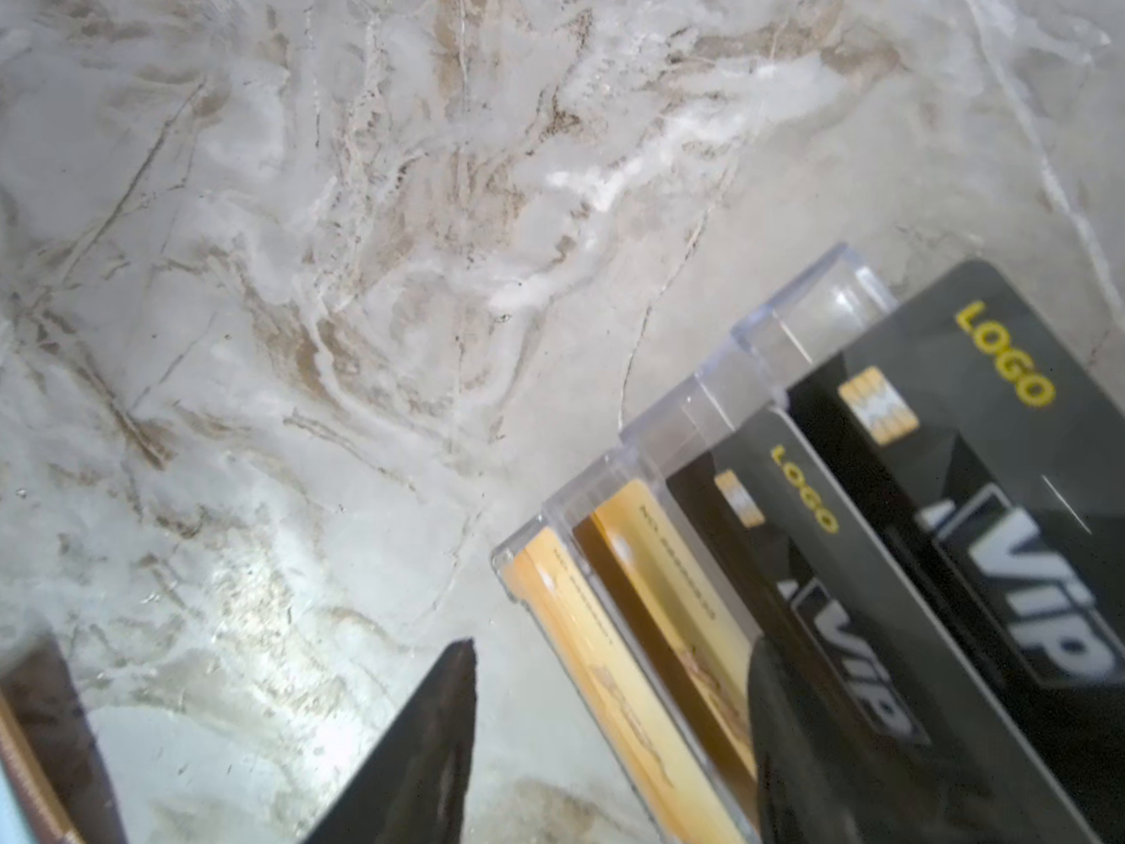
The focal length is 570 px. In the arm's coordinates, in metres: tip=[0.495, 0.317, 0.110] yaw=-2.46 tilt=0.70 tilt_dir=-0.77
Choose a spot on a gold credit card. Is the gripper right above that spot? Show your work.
Gold credit card: at (542, 574)
Spot straight below the gripper: (625, 620)
Offset right in the picture: about -0.021 m
Offset up in the picture: about 0.008 m
Picture right, in the arm's axes = (cos(yaw), sin(yaw)) = (cos(-2.46), sin(-2.46)) = (-0.777, -0.630)
Picture up, in the arm's axes = (-sin(yaw), cos(yaw)) = (0.630, -0.777)
Move = offset right * picture right + offset up * picture up = -0.021 * (-0.777, -0.630) + 0.008 * (0.630, -0.777) = (0.021, 0.007) m
Target = tip + move = (0.495, 0.317) + (0.021, 0.007) = (0.516, 0.324) m
Length of the move = sqrt(0.021^2 + 0.007^2) = 0.022 m
Lined up (within 0.02 m)? 0.022 >= 0.02, so no
